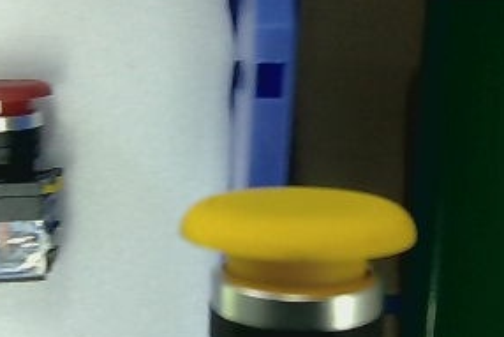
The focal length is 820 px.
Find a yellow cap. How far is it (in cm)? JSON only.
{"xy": [286, 239], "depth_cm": 14.4}
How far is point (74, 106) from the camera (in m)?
0.33
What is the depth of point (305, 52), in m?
0.35
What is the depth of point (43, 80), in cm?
33.0
